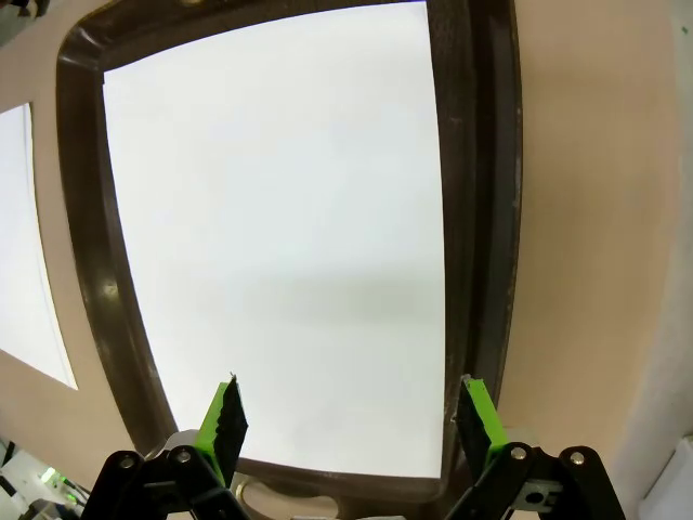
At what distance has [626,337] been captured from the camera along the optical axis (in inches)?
7.50

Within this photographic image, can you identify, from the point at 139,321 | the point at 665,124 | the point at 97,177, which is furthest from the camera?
the point at 139,321

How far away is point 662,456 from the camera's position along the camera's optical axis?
217 mm

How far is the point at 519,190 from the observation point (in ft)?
0.54

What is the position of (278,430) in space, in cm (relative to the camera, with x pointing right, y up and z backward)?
(-5.1, -11.6, -26.7)

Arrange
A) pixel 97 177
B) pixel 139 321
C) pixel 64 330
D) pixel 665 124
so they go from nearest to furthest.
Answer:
1. pixel 665 124
2. pixel 97 177
3. pixel 139 321
4. pixel 64 330

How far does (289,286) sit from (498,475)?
168mm

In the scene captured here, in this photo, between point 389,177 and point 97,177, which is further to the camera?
point 97,177

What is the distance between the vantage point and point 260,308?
9.33 inches

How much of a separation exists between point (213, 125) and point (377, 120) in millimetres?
95

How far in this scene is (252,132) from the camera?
203mm

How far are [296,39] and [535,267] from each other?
0.576ft

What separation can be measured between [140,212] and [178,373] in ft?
0.41

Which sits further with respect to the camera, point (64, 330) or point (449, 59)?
point (64, 330)

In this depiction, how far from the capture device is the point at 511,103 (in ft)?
0.53

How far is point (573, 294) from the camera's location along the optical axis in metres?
0.19

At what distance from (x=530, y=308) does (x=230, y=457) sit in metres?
0.17

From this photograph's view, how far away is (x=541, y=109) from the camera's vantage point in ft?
0.55

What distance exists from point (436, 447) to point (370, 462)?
50 millimetres

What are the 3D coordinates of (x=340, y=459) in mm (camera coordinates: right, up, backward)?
(-6, -137, -263)

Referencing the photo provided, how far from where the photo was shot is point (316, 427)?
257 mm

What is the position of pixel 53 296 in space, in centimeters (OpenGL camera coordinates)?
(-28.1, -2.3, -29.8)

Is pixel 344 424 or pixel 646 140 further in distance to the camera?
pixel 344 424
